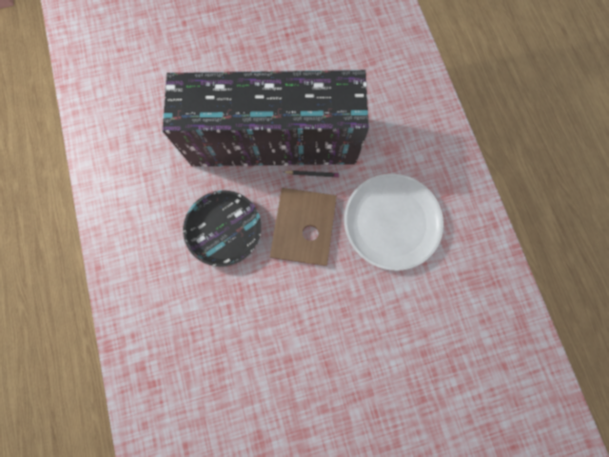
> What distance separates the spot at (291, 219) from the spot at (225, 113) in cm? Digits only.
17
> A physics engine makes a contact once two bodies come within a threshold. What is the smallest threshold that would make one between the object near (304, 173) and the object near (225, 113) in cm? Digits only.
1
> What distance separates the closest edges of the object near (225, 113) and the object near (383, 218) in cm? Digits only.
3
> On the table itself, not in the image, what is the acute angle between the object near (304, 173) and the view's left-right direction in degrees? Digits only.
4
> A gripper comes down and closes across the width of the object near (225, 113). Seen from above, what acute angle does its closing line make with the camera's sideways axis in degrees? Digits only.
90
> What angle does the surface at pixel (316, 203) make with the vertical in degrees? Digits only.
90
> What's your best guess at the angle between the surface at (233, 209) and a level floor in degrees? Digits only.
0
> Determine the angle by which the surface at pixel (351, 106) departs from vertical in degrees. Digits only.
90
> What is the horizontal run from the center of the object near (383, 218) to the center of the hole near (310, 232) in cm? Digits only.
12
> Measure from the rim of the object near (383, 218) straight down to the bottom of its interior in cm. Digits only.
1
